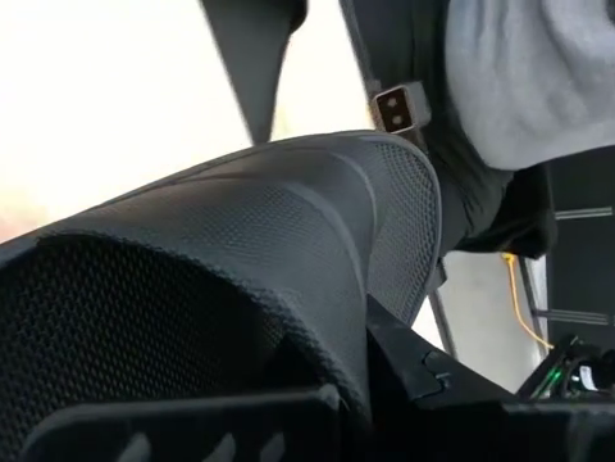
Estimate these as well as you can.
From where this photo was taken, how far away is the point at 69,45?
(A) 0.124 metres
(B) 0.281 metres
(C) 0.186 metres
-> B
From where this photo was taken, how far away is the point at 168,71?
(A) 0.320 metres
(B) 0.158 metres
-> A
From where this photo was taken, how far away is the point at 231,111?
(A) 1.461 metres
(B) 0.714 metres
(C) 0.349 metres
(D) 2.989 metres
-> C
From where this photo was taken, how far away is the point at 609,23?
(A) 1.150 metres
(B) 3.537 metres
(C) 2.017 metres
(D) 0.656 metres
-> D
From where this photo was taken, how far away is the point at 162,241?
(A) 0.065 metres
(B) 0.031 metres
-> A
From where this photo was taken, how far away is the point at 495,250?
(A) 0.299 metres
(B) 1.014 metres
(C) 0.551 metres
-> B
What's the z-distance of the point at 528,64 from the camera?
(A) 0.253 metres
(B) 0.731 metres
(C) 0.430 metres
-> B
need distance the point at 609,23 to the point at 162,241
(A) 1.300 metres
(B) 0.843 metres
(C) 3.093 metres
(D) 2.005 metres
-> B
